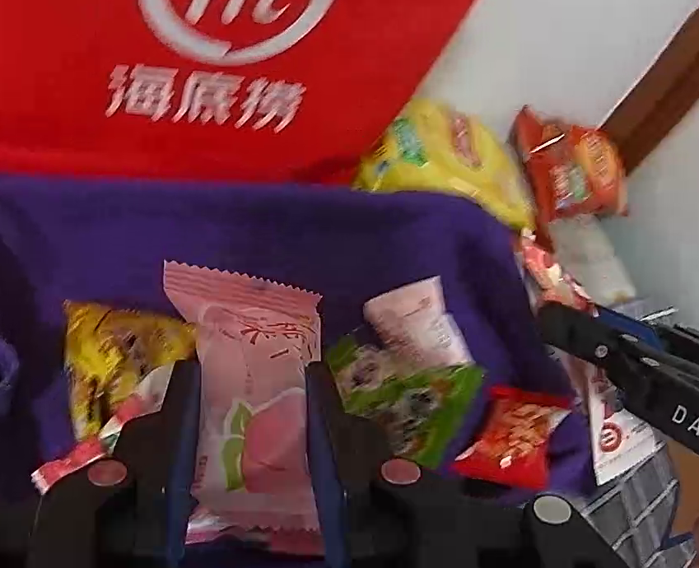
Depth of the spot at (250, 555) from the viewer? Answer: 19.2 centimetres.
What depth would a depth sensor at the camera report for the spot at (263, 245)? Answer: The spot at (263, 245) sits about 29.5 centimetres away.
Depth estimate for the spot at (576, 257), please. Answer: About 49.0 centimetres.
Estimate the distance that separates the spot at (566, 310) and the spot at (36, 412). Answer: Around 23.5 centimetres.
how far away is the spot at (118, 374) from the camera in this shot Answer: The camera is 16.7 centimetres from the spot at (118, 374).
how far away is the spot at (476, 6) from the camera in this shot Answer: Its depth is about 36.7 centimetres.
